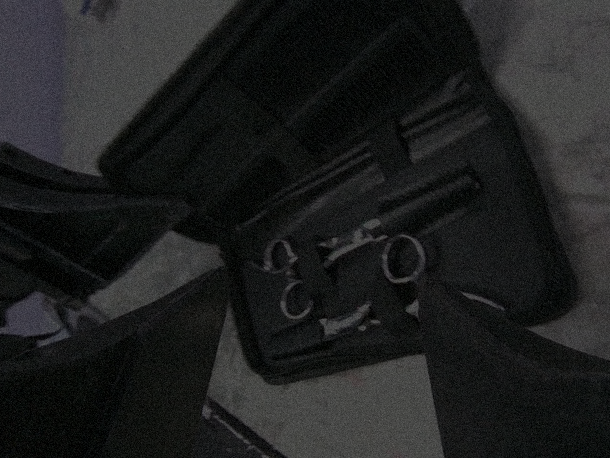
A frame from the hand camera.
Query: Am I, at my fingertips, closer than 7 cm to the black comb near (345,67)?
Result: no
